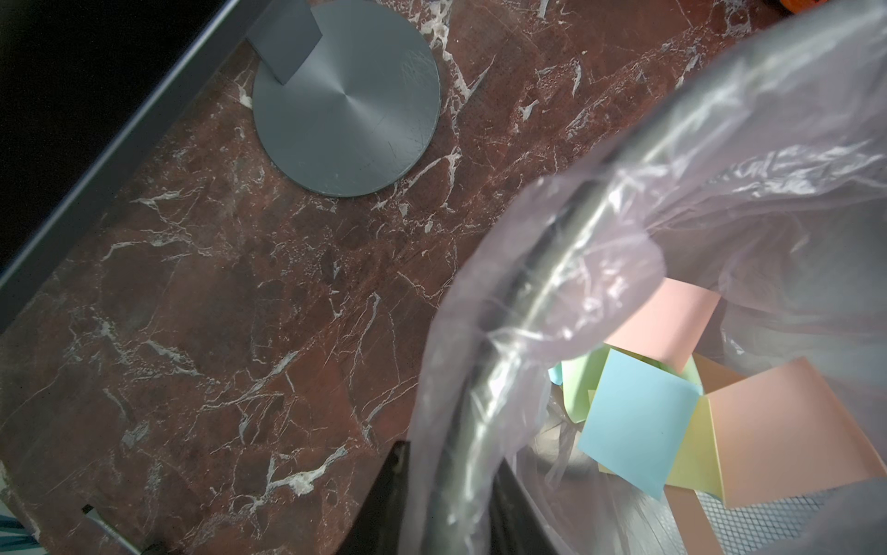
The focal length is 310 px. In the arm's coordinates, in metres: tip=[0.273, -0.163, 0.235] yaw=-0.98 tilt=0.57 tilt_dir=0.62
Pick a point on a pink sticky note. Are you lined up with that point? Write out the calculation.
Pink sticky note: at (660, 332)
Going straight down, the gripper lands at: (443, 451)
Gap right in the picture ≈ 0.139 m
Gap up in the picture ≈ 0.025 m
Picture right, in the arm's axes = (cos(yaw), sin(yaw)) = (cos(-0.98), sin(-0.98)) = (0.557, -0.830)
Picture up, in the arm's axes = (-sin(yaw), cos(yaw)) = (0.830, 0.557)
Move = gap right × picture right + gap up × picture up = 0.139 × (0.557, -0.830) + 0.025 × (0.830, 0.557) = (0.098, -0.101) m
New position = tip + move = (0.273, -0.163) + (0.098, -0.101) = (0.371, -0.264) m
Distance to move = √(0.098² + (-0.101)²) = 0.141 m
Lined up (within 0.02 m)? 0.141 ≥ 0.02, so no
